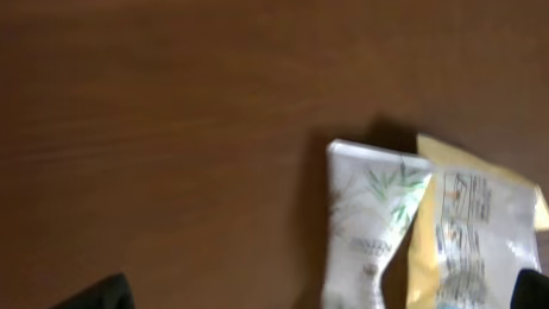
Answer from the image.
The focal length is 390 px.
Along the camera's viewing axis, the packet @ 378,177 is 28 cm out.
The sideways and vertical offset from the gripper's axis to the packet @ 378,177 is 4 cm to the right and 6 cm down.
